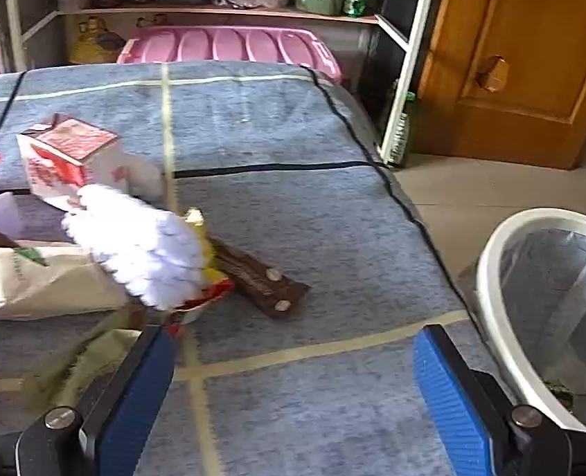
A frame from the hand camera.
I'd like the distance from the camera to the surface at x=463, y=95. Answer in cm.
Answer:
121.4 centimetres
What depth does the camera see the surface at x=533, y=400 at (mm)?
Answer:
197 millimetres
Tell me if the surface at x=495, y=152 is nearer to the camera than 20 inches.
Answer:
no
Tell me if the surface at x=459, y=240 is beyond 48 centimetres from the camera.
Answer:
yes
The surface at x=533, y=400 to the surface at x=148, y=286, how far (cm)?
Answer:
20.7 centimetres
